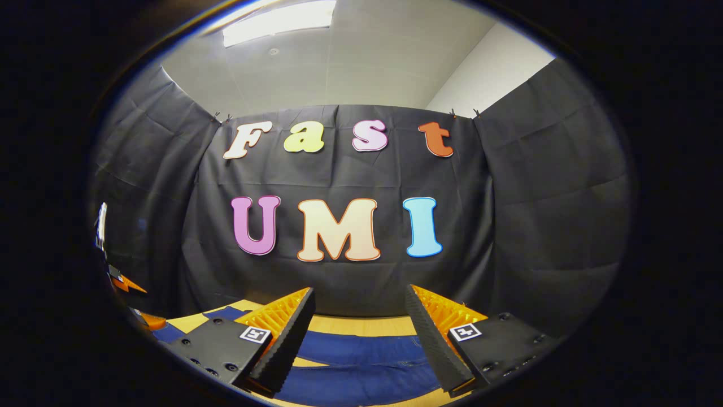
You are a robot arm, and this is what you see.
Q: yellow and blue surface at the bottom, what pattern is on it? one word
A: Stripes
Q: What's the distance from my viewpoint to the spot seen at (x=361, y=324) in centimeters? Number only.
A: 63
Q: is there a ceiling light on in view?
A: Yes, a bright light is on at the top of the view.
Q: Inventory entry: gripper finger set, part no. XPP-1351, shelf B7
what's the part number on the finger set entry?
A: XPP-1351
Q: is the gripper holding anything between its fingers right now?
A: No, there's nothing between the fingers.
